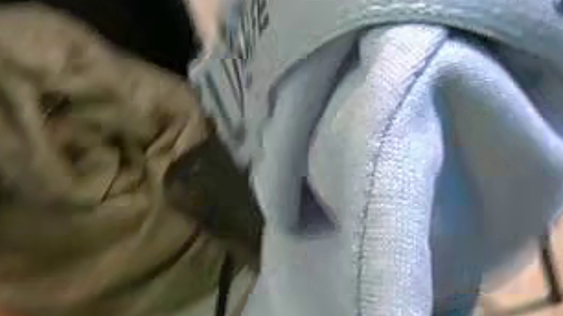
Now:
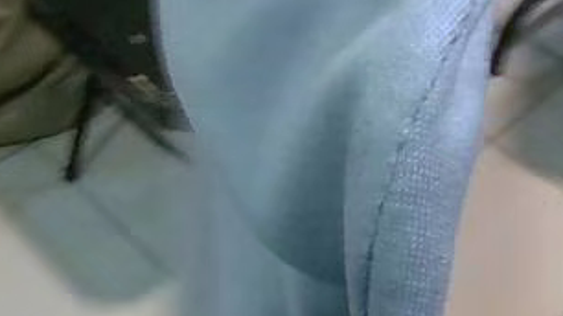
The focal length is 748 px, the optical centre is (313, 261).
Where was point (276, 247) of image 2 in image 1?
moved
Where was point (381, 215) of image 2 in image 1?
moved
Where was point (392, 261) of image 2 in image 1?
moved
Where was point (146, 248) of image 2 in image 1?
out of view
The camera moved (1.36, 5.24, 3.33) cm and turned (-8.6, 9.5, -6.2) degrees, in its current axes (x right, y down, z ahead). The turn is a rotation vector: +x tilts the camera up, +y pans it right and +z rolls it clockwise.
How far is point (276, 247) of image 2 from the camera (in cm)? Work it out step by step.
Match in image 1: it moved, so can't triangulate
Depth ~ 11.0 cm
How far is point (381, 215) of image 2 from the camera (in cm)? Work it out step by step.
Match in image 1: it moved, so can't triangulate
Depth ~ 7.0 cm
